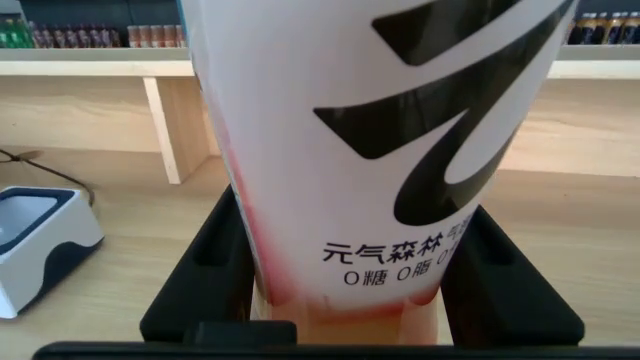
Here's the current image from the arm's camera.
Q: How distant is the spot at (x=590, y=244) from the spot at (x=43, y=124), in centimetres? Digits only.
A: 88
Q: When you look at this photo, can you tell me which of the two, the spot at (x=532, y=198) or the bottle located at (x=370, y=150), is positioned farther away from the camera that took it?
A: spot at (x=532, y=198)
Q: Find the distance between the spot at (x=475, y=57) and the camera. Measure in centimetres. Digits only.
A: 5
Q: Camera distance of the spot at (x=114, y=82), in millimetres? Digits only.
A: 541
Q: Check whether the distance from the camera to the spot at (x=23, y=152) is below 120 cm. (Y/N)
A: Y
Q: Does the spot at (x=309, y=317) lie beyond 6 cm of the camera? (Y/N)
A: Y
